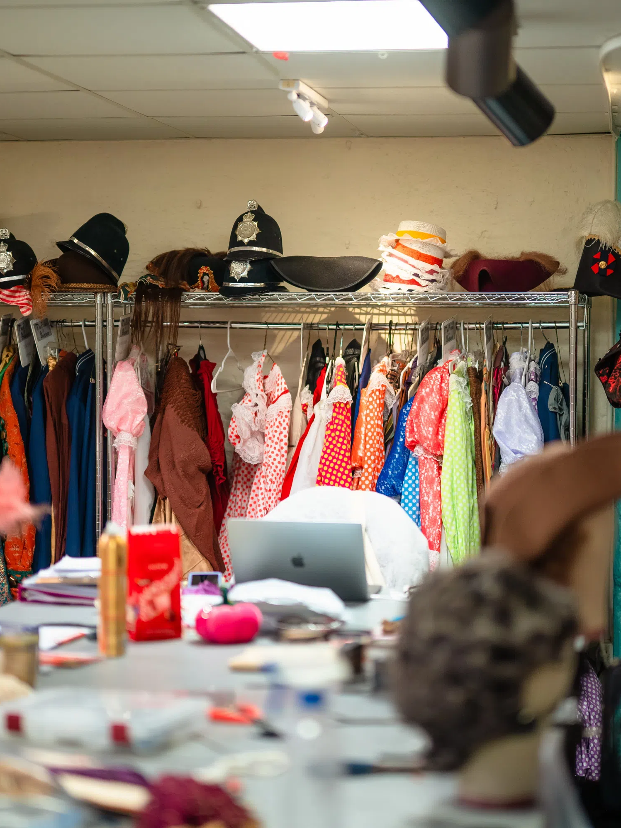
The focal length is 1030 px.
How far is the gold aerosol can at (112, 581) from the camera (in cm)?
210.4
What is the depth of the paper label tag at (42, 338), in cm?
445.3
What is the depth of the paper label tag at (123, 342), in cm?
421.9
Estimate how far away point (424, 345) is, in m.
4.262
